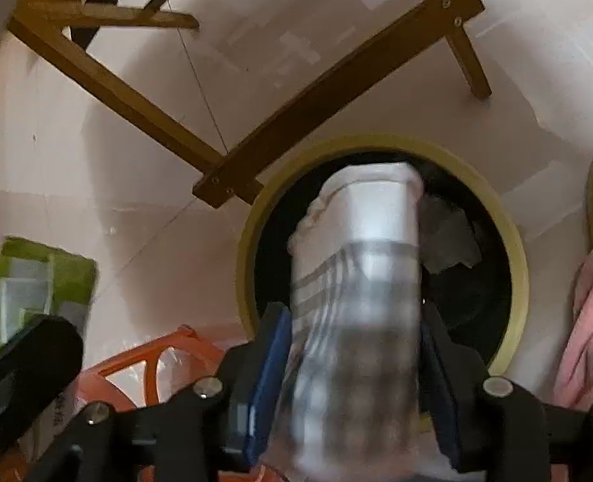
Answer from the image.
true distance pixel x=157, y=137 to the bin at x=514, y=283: 394 millimeters
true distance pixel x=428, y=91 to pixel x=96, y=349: 984 millimeters
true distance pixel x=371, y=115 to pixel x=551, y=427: 506 millimeters
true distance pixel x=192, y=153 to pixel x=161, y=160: 343 millimeters
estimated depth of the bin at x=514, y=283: 219 millimeters
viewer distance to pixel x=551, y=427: 68 millimeters
